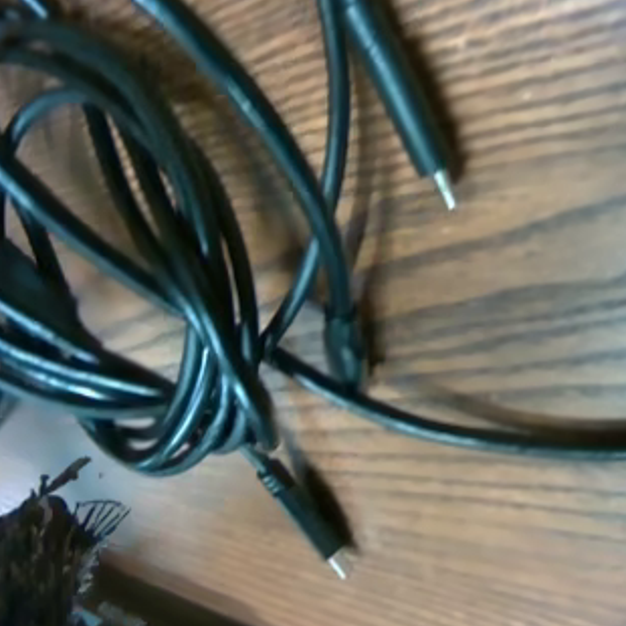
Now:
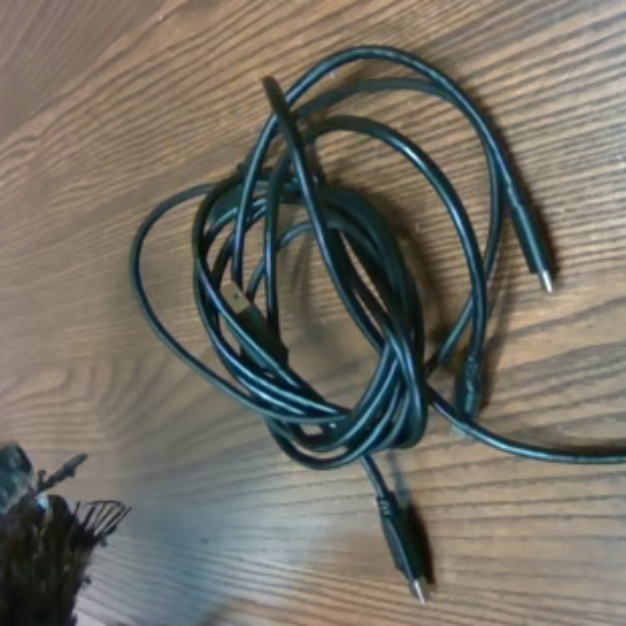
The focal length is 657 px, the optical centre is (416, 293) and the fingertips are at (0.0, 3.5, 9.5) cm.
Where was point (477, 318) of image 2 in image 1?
[330, 267]
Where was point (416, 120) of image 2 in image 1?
out of view
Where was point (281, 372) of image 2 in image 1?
[68, 346]
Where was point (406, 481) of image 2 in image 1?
[296, 441]
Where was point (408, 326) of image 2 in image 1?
[214, 298]
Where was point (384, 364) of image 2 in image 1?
[192, 350]
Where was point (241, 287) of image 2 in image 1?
out of view
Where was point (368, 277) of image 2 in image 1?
[141, 194]
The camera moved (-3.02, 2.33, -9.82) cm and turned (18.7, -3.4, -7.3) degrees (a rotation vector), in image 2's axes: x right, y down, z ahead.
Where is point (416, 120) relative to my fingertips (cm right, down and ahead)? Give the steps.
Match in image 1: out of view, so can't triangulate
Estimated depth: about 23.5 cm
Right of the camera = (x - centre x) * depth / focal length = (416 - 416) * 23.5 / 657 = 0.0 cm
Down from the camera = (y - centre y) * depth / focal length = (120 - 293) * 23.5 / 657 = -6.2 cm
From the fingertips = (right, down, depth) - fingertips = (0.0, -6.2, 23.5) - (0.0, 3.5, 9.5) = (0.0, -9.7, 14.0) cm
Would the fingertips close on that exact spot? no
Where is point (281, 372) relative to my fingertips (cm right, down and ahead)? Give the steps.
Match in image 1: (68, 346)
Lens distortion: small
With the camera's turn undone = (68, 346) rotated by (-18.7, 3.4, 7.3) degrees = (76, 524)
Parallax in x = 76 - 281 = -205 px
Pixels from centre = 76 - 416 = -340 px
Depth = (focal length * move right - pixels from centre * move ahead) / parallax = (657 * (-3.02) - (-340) * (-9.82)) / (-205) = (-1984.14 - 3338.8) / (-205) = -5322.94 / (-205) = 26.0 cm
Right of the camera = (x - centre x) * depth / focal length = (281 - 416) * 26.0 / 657 = -5.3 cm
Down from the camera = (y - centre y) * depth / focal length = (372 - 293) * 26.0 / 657 = 3.1 cm
From the fingertips = (right, down, depth) - fingertips = (-5.3, 3.1, 26.0) - (0.0, 3.5, 9.5) = (-5.3, -0.4, 16.5) cm
Would the fingertips close on that exact spot? no
